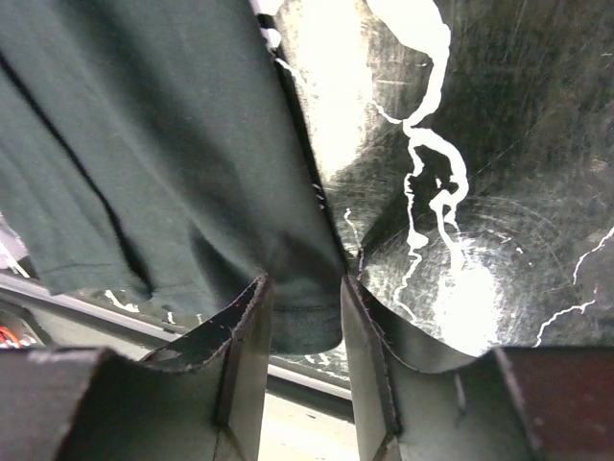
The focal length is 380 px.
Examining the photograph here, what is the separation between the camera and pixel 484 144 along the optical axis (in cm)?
10.7

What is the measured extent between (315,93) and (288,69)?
0.037 ft

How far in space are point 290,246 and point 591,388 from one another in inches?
5.14

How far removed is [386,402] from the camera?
0.071m

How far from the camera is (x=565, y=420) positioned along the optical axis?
0.030m

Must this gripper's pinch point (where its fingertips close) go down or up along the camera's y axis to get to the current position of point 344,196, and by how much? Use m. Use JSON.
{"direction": "up", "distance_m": 0.033}

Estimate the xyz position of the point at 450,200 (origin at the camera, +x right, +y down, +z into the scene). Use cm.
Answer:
(4.5, -1.1, 12.2)

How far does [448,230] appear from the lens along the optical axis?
0.420 ft

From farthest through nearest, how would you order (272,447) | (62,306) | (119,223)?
(62,306) → (272,447) → (119,223)

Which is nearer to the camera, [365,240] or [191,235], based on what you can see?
[365,240]

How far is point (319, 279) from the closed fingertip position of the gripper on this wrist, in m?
0.014

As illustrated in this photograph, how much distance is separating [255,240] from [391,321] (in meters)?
0.083

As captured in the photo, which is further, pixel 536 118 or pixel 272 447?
pixel 272 447

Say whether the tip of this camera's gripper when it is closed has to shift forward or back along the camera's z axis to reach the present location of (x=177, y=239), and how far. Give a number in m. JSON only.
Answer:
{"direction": "forward", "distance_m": 0.042}

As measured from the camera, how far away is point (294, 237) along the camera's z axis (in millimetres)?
155

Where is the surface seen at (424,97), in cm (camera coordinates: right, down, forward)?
(3.3, -3.9, 10.7)

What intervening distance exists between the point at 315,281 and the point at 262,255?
0.084 ft

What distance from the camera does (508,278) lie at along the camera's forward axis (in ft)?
0.423

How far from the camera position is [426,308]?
15.3 centimetres

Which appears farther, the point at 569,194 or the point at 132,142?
the point at 132,142

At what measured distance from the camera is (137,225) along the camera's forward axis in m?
0.199

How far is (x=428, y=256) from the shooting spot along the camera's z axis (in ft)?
0.453

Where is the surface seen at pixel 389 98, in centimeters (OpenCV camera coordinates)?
(2.4, -4.0, 11.1)

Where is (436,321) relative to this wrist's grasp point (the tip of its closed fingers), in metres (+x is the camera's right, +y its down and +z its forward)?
(0.054, 0.016, 0.005)

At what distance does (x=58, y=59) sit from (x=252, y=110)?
0.094 meters

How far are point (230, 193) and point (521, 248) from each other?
110 mm

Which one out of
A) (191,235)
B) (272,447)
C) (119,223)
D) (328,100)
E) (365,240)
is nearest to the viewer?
(328,100)
